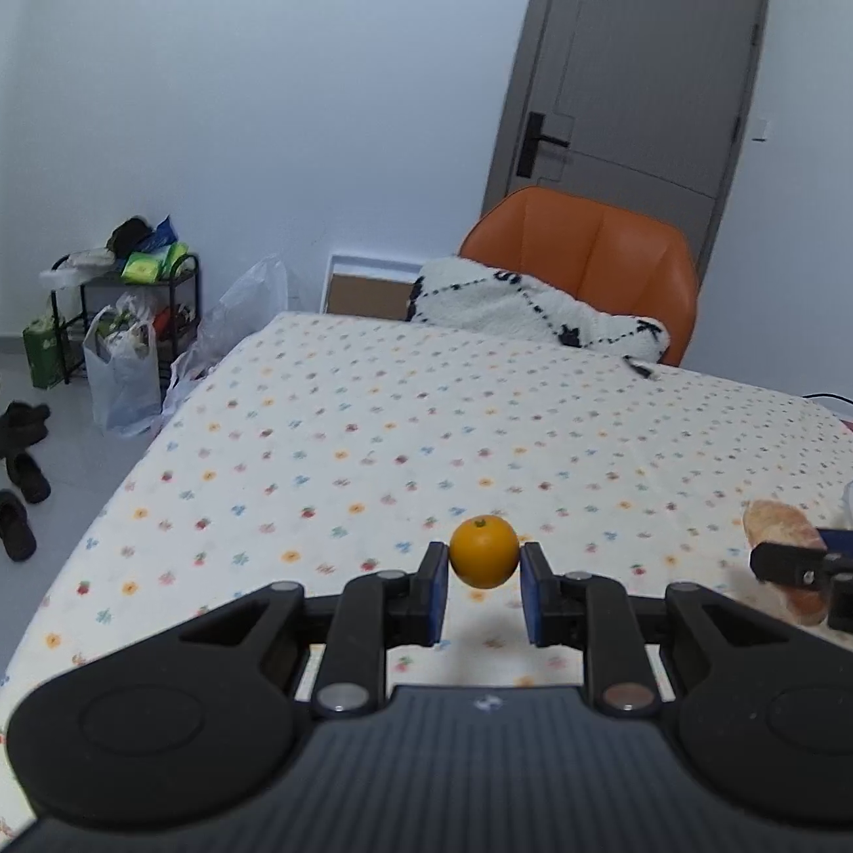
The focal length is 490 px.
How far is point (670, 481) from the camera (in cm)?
33.8
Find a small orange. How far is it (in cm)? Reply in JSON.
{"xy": [483, 549], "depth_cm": 14.9}
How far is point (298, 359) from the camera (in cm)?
38.4
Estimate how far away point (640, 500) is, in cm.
31.0
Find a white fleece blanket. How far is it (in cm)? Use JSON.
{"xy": [457, 291], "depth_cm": 84.0}
